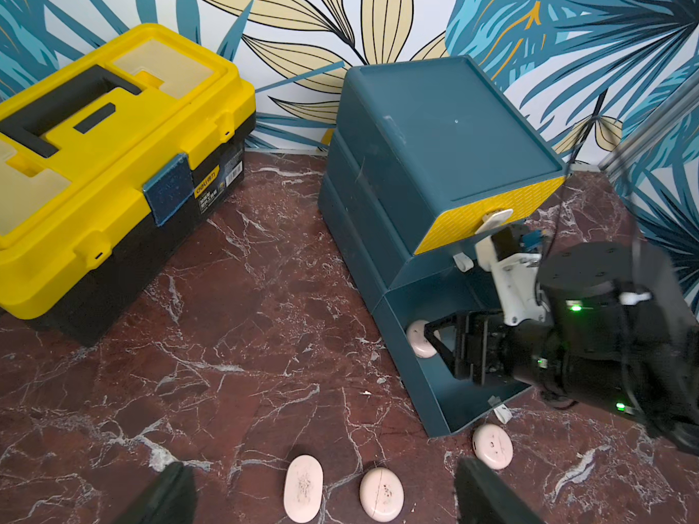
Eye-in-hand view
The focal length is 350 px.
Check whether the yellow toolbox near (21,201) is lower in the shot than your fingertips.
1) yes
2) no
2
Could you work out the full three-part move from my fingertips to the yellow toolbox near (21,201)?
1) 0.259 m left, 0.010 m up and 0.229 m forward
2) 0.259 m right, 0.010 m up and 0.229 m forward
1
